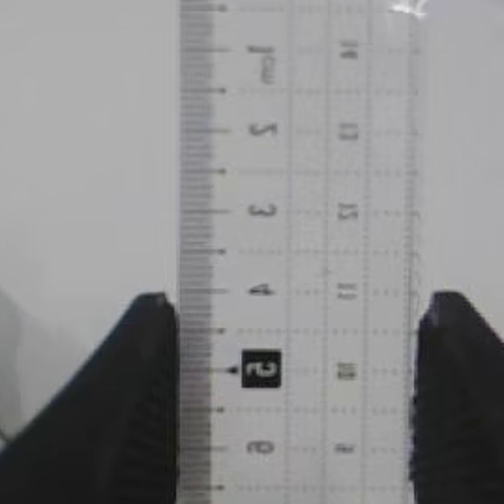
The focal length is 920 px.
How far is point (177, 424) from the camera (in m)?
0.107
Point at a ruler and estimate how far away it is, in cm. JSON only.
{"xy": [300, 302], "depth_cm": 12.4}
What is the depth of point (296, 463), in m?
0.126
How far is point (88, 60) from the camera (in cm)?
58.0
